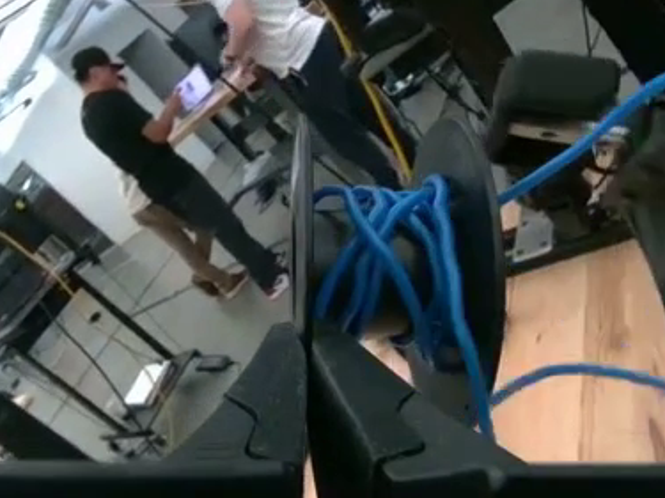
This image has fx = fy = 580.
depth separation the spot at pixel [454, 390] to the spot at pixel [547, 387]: 0.47 metres
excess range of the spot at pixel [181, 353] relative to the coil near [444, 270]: 2.93 metres
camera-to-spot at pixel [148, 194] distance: 2.85 metres
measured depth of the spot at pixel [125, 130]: 2.67 metres
